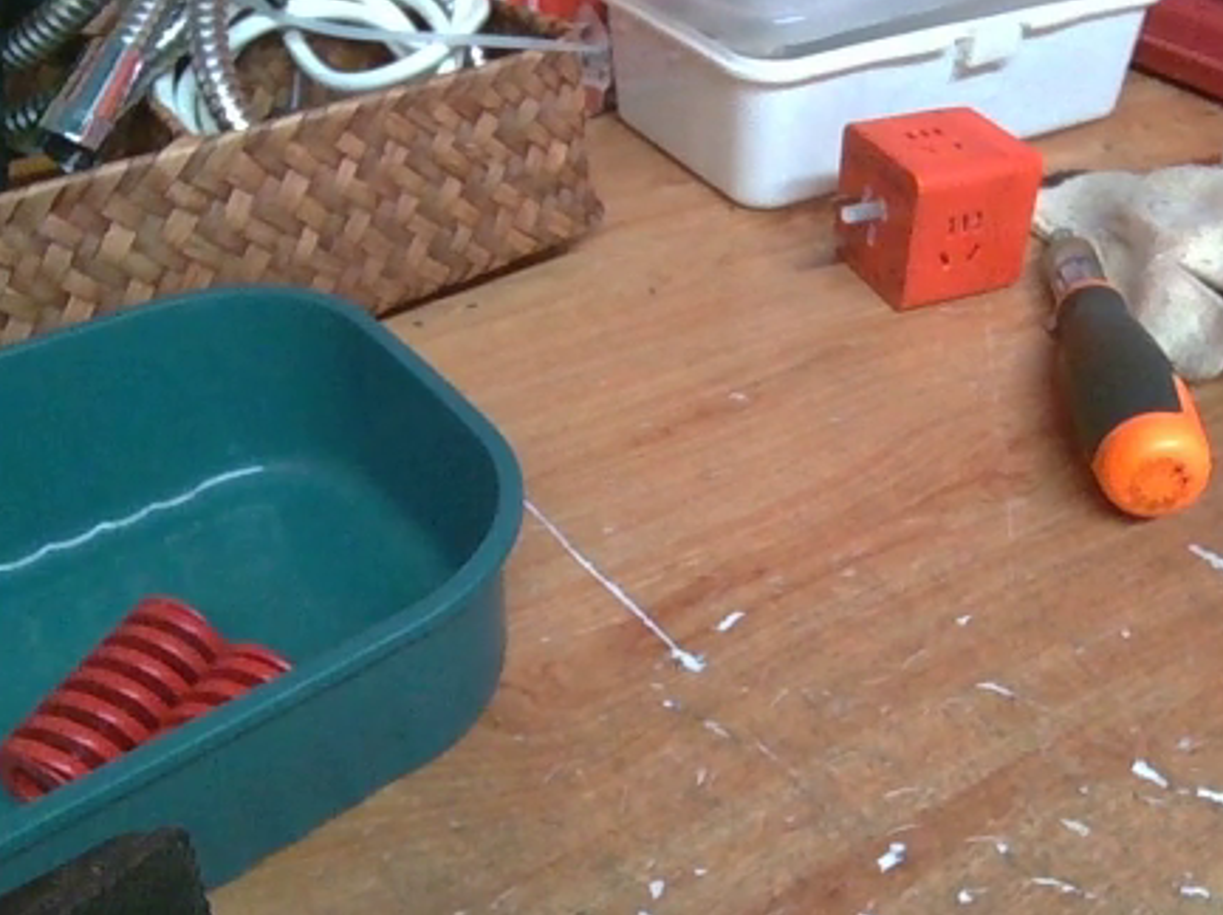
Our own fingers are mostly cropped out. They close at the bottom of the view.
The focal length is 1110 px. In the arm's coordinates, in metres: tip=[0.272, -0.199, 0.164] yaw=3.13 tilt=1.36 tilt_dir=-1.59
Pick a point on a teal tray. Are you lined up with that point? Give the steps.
Teal tray: pixel (241, 453)
Spot straight below the gripper: below the image
Gap right in the image ~ -0.154 m
Gap up in the image ~ 0.228 m
Image right, in the arm's axes = (cos(yaw), sin(yaw)) = (cos(3.13), sin(3.13)) = (-1.000, 0.012)
Image up, in the arm's axes = (-sin(yaw), cos(yaw)) = (-0.012, -1.000)
Move = gap right * image right + gap up * image up = -0.154 * (-1.000, 0.012) + 0.228 * (-0.012, -1.000) = (0.151, -0.230) m
New position = tip + move = (0.272, -0.199) + (0.151, -0.230) = (0.423, -0.429) m
Length of the move = sqrt(0.151**2 + (-0.230)**2) = 0.275 m
Lined up (within 0.02 m)? 0.275 >= 0.02, so no
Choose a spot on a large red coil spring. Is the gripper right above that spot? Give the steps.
Large red coil spring: pixel (159, 670)
Spot straight below the gripper: below the image
Gap right in the image ~ -0.135 m
Gap up in the image ~ 0.126 m
Image right, in the arm's axes = (cos(yaw), sin(yaw)) = (cos(3.13), sin(3.13)) = (-1.000, 0.012)
Image up, in the arm's axes = (-sin(yaw), cos(yaw)) = (-0.012, -1.000)
Move = gap right * image right + gap up * image up = -0.135 * (-1.000, 0.012) + 0.126 * (-0.012, -1.000) = (0.133, -0.128) m
New position = tip + move = (0.272, -0.199) + (0.133, -0.128) = (0.405, -0.327) m
Length of the move = sqrt(0.133**2 + (-0.128)**2) = 0.185 m
Lined up (within 0.02 m)? 0.185 >= 0.02, so no
